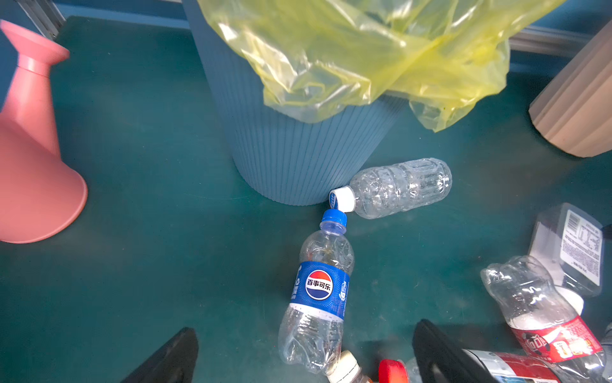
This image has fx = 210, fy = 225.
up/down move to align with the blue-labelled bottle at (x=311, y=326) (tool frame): 0.08 m down.
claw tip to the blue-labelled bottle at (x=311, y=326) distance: 0.11 m.
